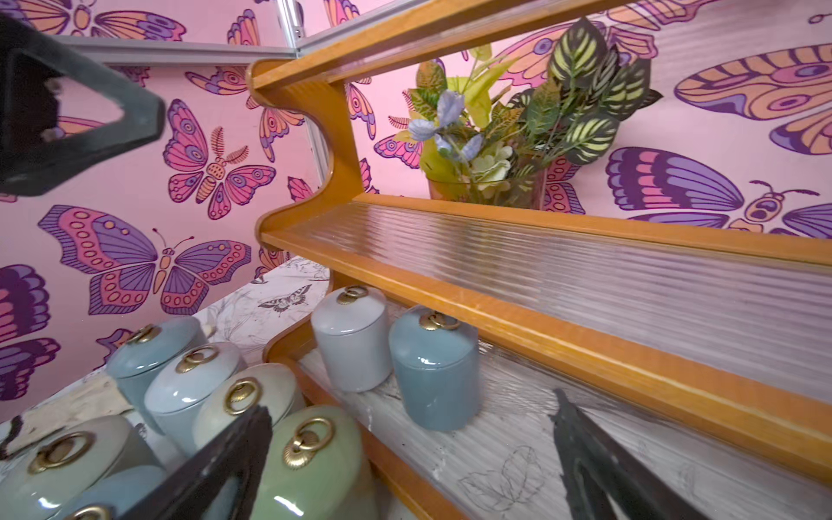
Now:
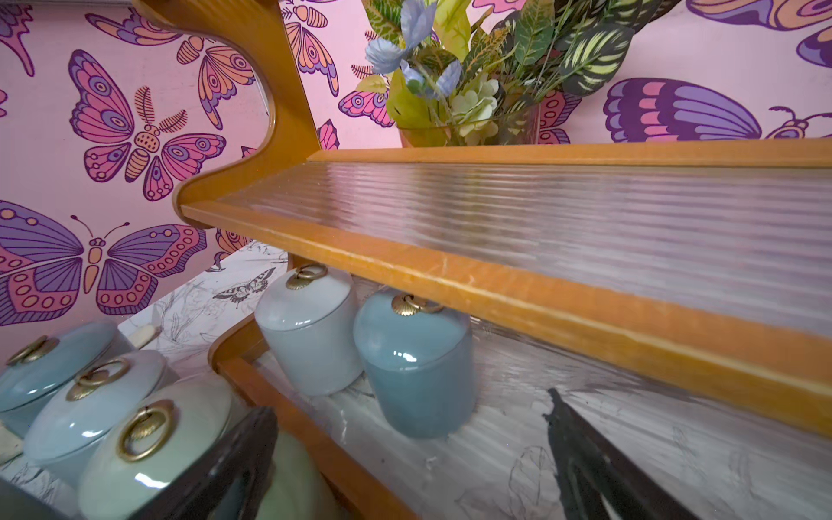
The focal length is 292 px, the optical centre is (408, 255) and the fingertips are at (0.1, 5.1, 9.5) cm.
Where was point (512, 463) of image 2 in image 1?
[506, 456]
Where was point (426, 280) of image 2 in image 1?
[450, 304]
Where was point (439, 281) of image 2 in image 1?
[459, 306]
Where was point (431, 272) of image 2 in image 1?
[453, 299]
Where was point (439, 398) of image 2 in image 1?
[451, 397]
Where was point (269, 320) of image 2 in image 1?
[321, 326]
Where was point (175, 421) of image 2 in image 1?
[260, 391]
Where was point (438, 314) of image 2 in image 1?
[454, 331]
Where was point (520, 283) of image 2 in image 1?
[524, 316]
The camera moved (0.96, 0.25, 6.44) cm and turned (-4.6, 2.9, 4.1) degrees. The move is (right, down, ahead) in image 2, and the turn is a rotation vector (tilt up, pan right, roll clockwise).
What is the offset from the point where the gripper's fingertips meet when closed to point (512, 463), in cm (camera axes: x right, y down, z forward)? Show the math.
Match in image 1: (506, 456)
Lens distortion: small
Corrected for the turn = (506, 456) rotated by (4.6, -2.9, -4.1) degrees = (498, 414)
Disparity in y = 414 − 463 = -49 px
Pixels from centre = 414 − 255 = 159 px
Depth = (focal length × move down − pixels from centre × move ahead) ÷ disparity = (292 × 0.25 − 159 × 6.44) ÷ (-49) = (73 − 1023.96) ÷ (-49) = -950.96 ÷ (-49) = 19.4 cm
Right of the camera ≈ 6.9 cm
Down from the camera ≈ 12.9 cm
Offset = (right, down, depth) − fingertips = (6.9, 12.9, 19.4) − (0.1, 5.1, 9.5) = (6.8, 7.8, 9.9) cm
Between the fingers? no
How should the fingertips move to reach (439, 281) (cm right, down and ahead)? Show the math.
Match in image 1: (459, 306)
Lens distortion: small
Corrected for the turn = (459, 306) rotated by (4.6, -2.9, -4.1) degrees = (446, 279)
Disparity in x = 446 − 439 = 7 px, too small to triangulate
Depth by eye ≈ 9.6 cm
Right of the camera = (x − centre x) × depth ÷ focal length = (439 − 408) × 9.6 ÷ 292 = 1.0 cm
Down from the camera = (y − centre y) × depth ÷ focal length = (281 − 255) × 9.6 ÷ 292 = 0.9 cm
Offset = (right, down, depth) − fingertips = (1.0, 0.9, 9.6) − (0.1, 5.1, 9.5) = (0.9, -4.2, 0.1) cm
Between the fingers? no
